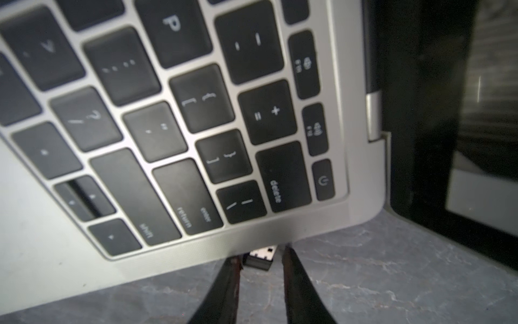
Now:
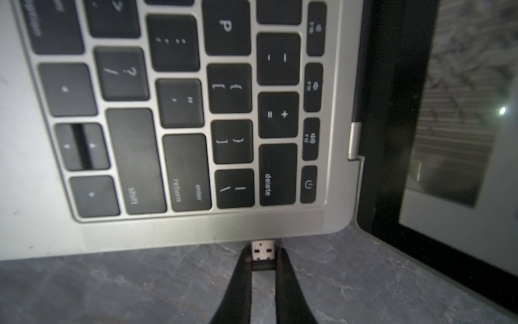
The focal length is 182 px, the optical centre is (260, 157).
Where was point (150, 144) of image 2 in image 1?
[143, 181]
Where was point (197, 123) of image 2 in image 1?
[180, 148]
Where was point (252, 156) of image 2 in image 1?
[251, 167]
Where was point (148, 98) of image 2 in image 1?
[122, 137]
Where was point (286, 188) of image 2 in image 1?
[298, 190]
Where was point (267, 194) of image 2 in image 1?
[278, 201]
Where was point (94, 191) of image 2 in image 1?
[112, 234]
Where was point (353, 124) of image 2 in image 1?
[368, 96]
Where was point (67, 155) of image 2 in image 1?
[76, 209]
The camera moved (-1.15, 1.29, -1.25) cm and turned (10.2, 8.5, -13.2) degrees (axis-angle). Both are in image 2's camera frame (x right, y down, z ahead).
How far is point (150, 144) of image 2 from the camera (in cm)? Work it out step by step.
In image 1: (143, 181)
Lens distortion: small
Corrected for the turn = (143, 181) rotated by (-10.2, -8.5, 13.2) degrees = (89, 184)
Shift in x = 89 − 150 = -61 px
Pixels from centre = 89 − 260 = -171 px
Depth = (focal length × move right − pixels from centre × move ahead) / shift = (182 × (-1.15) − (-171) × (-1.25)) / (-61) = (-209.3 − 213.75) / (-61) = -423.05 / (-61) = 6.9 cm
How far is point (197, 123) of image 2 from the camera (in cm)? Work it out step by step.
In image 1: (180, 148)
Lens distortion: small
Corrected for the turn = (180, 148) rotated by (-10.2, -8.5, 13.2) degrees = (146, 158)
Shift in x = 146 − 197 = -51 px
Pixels from centre = 146 − 260 = -114 px
Depth = (focal length × move right − pixels from centre × move ahead) / shift = (182 × (-1.15) − (-114) × (-1.25)) / (-51) = (-209.3 − 142.5) / (-51) = -351.8 / (-51) = 6.9 cm
